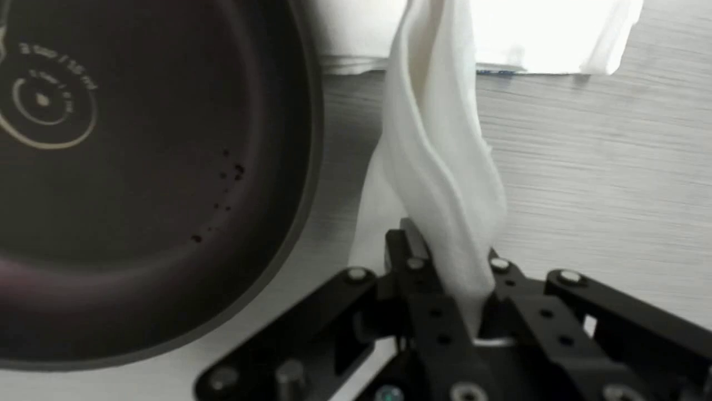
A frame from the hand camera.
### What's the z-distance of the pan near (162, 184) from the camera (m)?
~0.264 meters

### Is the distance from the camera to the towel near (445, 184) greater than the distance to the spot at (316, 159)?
no

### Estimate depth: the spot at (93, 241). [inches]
~10.8 inches

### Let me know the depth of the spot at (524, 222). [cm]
~30.5 centimeters

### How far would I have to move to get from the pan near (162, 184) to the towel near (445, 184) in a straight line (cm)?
~20.3 centimeters

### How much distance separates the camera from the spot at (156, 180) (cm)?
~26.2 centimeters

